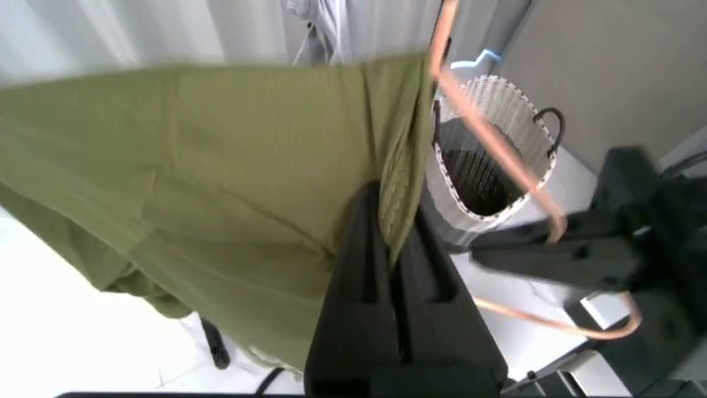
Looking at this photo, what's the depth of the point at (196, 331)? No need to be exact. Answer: The z-distance from the camera to the point at (196, 331) is 44 in.
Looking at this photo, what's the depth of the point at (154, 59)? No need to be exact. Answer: The z-distance from the camera to the point at (154, 59) is 42 in.
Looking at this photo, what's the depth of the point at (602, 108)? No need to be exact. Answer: The z-distance from the camera to the point at (602, 108) is 56 in.
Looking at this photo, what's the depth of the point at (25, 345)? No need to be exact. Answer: The z-distance from the camera to the point at (25, 345) is 42 in.
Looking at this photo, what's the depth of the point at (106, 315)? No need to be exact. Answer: The z-distance from the camera to the point at (106, 315) is 44 in.
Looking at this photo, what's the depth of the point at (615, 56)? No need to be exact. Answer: The z-distance from the camera to the point at (615, 56) is 52 in.
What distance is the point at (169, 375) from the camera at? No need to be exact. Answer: The estimated depth of the point at (169, 375) from the camera is 41 in.
